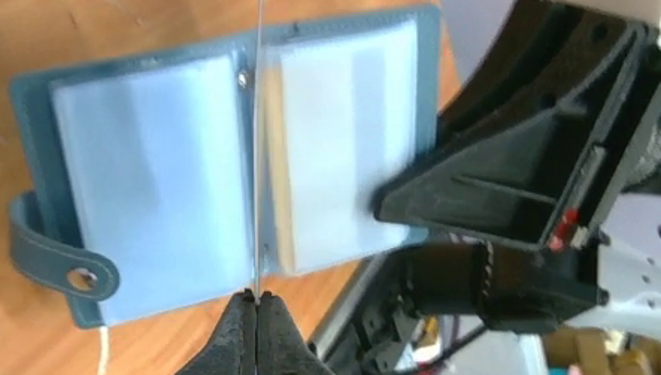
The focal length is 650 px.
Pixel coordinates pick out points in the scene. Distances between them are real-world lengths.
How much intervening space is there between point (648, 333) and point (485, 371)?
0.268 meters

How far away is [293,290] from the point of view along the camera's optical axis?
1.387 ft

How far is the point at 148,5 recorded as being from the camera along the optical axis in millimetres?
331

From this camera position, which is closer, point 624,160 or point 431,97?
point 431,97

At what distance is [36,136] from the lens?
19.4cm

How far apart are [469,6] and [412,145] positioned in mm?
528

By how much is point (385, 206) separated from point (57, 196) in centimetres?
12.6

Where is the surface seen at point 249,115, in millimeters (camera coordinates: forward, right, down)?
(228, -29, -25)

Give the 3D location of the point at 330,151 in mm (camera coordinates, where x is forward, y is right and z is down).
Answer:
(250, -1, -13)

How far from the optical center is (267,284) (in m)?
0.398

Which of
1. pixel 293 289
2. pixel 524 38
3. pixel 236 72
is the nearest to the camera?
pixel 236 72

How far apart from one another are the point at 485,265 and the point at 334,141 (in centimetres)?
30.2

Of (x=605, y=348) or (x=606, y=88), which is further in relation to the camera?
(x=605, y=348)

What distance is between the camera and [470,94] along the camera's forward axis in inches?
11.53

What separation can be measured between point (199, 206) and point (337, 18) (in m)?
0.084

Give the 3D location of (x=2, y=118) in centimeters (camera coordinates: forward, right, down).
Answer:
(25.1, -13.3, -2.8)

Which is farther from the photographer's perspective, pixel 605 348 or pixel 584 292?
pixel 605 348

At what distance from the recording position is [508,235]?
29.3cm

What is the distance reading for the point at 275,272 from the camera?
0.867 ft

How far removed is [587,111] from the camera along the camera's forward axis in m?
0.275

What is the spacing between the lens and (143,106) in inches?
8.12

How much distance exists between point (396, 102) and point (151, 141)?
0.095 m

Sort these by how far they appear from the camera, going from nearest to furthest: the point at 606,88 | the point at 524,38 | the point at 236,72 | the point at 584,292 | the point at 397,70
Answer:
the point at 236,72 → the point at 397,70 → the point at 606,88 → the point at 524,38 → the point at 584,292
